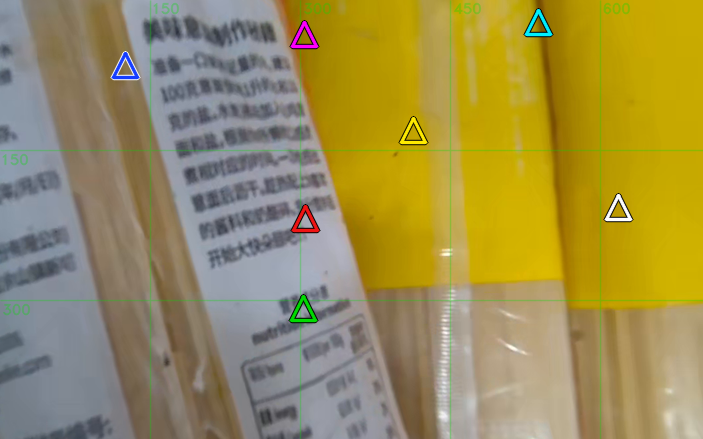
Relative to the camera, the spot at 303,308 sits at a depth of 8 cm.
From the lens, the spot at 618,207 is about 13 cm away.
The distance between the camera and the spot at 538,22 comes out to 14 cm.
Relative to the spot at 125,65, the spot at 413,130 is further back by 5 cm.
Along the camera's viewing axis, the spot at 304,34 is 13 cm out.
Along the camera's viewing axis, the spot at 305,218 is 8 cm out.
